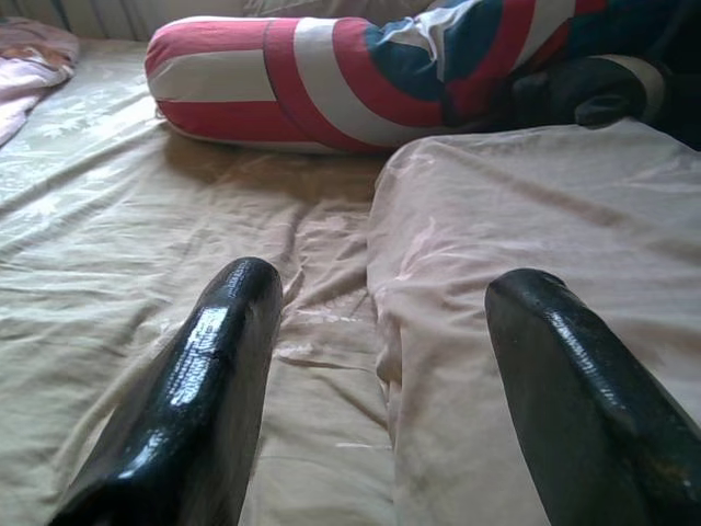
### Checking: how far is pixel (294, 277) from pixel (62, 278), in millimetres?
265

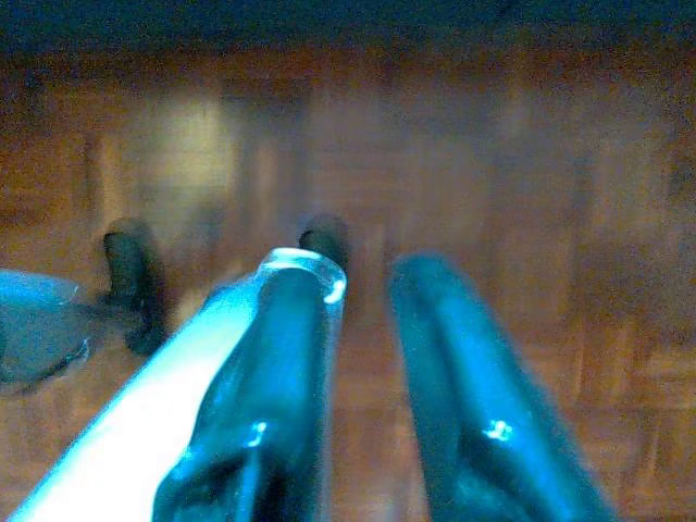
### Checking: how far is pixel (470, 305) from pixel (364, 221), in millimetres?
577

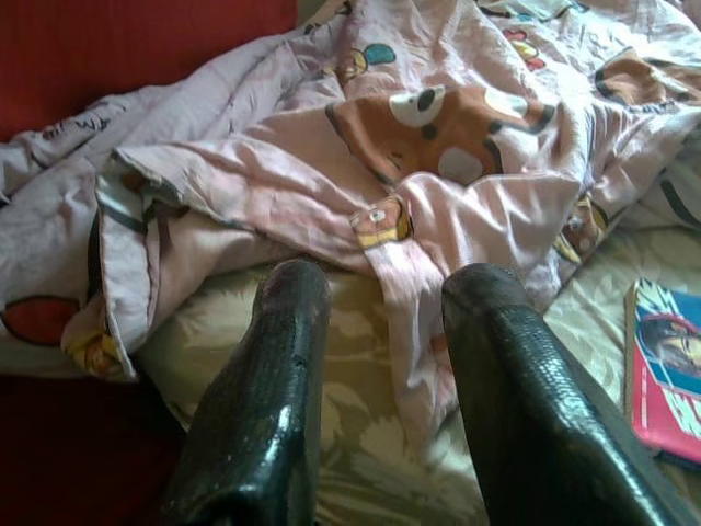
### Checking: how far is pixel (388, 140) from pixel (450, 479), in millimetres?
304

